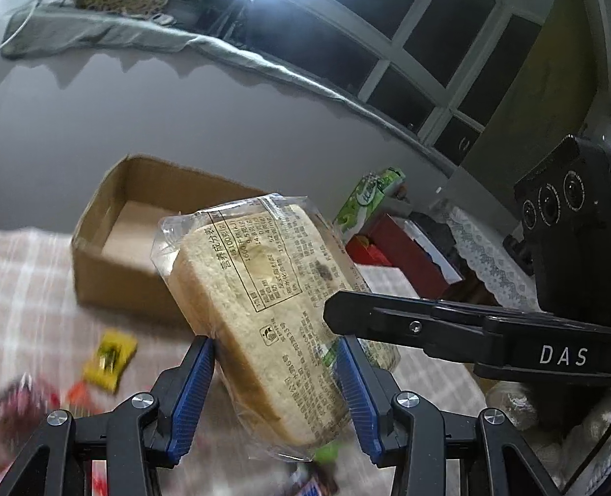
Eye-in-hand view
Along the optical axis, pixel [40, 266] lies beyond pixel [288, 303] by 8 cm.
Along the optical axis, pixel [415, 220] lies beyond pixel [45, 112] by 70 cm.
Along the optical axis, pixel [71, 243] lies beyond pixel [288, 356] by 6 cm.
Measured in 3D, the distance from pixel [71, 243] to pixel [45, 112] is 51 cm.
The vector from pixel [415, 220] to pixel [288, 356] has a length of 109 cm.
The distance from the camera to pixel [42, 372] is 14 cm.
